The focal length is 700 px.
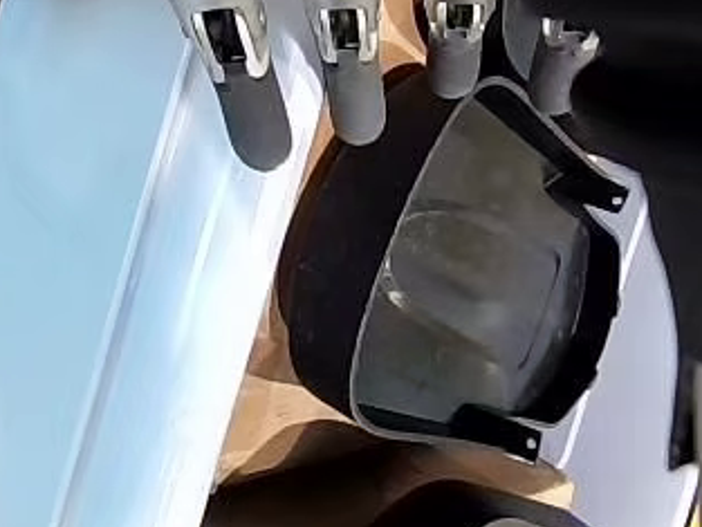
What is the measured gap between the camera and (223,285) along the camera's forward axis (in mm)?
159

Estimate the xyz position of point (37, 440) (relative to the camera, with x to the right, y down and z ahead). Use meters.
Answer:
(-0.105, 0.060, 0.246)

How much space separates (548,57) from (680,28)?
11.2cm

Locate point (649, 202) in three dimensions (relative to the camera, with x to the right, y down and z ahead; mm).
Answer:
(32, -6, 73)

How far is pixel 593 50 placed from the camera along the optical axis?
14.2 centimetres

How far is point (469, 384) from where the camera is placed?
1.306 ft

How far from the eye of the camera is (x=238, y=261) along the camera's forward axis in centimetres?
16.0

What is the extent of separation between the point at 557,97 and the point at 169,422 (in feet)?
0.392

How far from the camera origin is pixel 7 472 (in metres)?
0.262

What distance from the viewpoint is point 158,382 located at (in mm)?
159

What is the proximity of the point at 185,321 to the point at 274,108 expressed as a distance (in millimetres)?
52

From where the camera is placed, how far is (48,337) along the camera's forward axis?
25.3 cm

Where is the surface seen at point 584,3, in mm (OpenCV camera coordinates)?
(22, -24, 63)

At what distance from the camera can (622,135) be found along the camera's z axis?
2.71 inches

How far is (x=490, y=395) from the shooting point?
1.345ft
